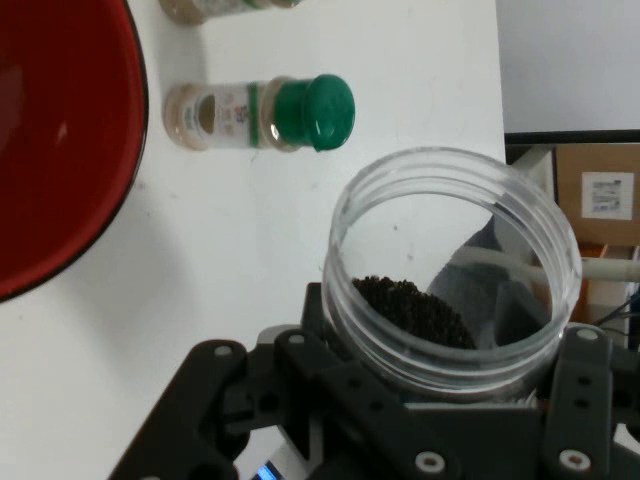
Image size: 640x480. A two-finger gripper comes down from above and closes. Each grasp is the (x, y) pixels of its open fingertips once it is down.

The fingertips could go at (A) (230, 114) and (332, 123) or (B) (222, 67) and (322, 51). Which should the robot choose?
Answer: A

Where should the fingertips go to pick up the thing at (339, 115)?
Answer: [[282, 54], [290, 173]]

